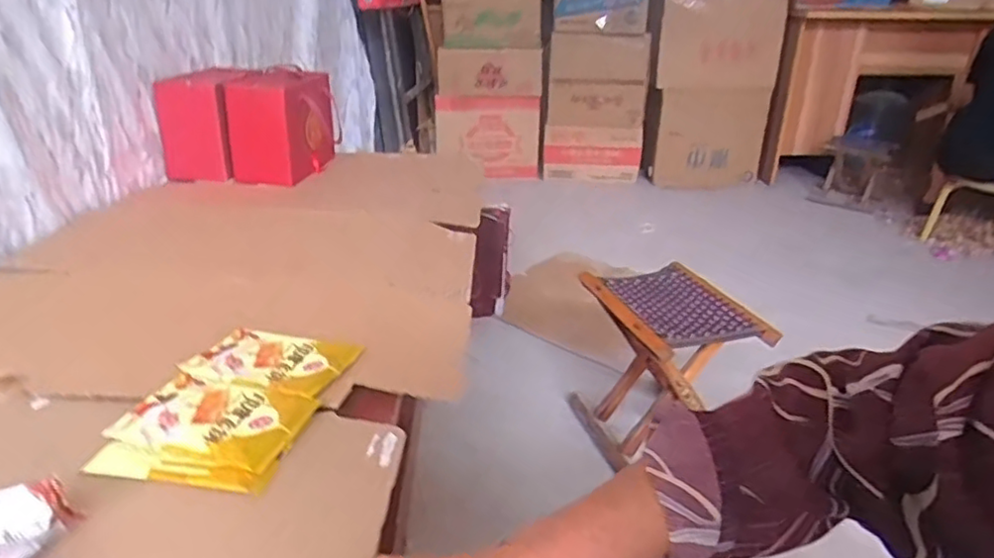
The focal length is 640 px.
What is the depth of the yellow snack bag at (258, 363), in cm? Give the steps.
Edge pixels: (177, 367), (361, 348)
Physical span ≈ 19.3 cm
Span in the image = √((361 - 177)² + (367 - 348)²) = 185 px
Depth = focal length × physical span / span in the image = 640 × 19.3 / 185 = 66.8 cm
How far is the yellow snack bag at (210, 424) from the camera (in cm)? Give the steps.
Edge pixels: (103, 435), (318, 401)
Physical span ≈ 19.6 cm
Span in the image = √((318 - 103)² + (435 - 401)²) = 218 px
Depth = focal length × physical span / span in the image = 640 × 19.6 / 218 = 57.5 cm
